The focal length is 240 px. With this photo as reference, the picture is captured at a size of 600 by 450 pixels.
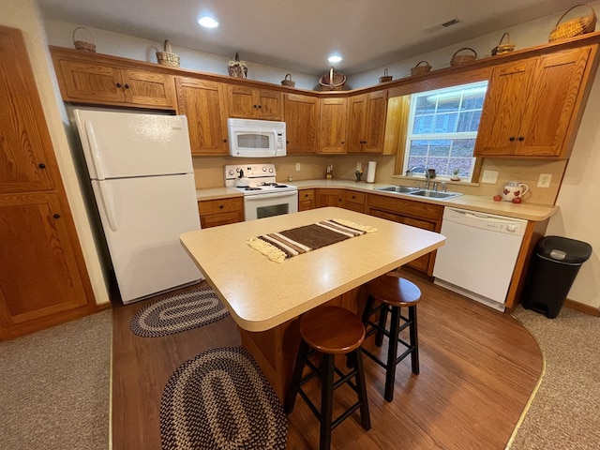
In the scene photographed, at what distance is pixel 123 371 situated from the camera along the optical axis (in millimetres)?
1596

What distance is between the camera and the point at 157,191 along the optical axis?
7.16 ft

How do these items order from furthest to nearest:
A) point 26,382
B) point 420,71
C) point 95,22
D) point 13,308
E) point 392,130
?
1. point 392,130
2. point 420,71
3. point 95,22
4. point 13,308
5. point 26,382

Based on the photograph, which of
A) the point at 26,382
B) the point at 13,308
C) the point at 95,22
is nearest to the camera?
the point at 26,382

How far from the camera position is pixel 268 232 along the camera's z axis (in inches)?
58.4

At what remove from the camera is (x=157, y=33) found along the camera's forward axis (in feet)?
7.86

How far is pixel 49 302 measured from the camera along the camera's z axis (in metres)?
1.96

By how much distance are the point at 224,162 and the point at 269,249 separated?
240 centimetres

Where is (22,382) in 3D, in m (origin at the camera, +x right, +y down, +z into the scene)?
(-1.73, 0.98, 1.52)

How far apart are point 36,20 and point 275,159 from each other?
2.52 meters

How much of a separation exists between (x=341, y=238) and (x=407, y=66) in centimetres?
284

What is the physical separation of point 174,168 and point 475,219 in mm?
2738

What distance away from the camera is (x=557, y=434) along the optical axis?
1238 millimetres

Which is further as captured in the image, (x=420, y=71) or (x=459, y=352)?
(x=420, y=71)

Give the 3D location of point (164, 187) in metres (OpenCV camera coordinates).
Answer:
(-1.22, -0.34, 2.21)

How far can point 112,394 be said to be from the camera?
1.45m

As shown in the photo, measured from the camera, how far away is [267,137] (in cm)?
315

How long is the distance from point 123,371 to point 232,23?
2.90 meters

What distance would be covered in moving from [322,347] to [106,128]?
85.9 inches

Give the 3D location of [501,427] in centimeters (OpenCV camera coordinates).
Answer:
(105, 105, 127)

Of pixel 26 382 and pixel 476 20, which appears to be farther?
pixel 476 20

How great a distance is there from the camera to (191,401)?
4.53ft

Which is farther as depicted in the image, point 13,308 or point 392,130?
point 392,130
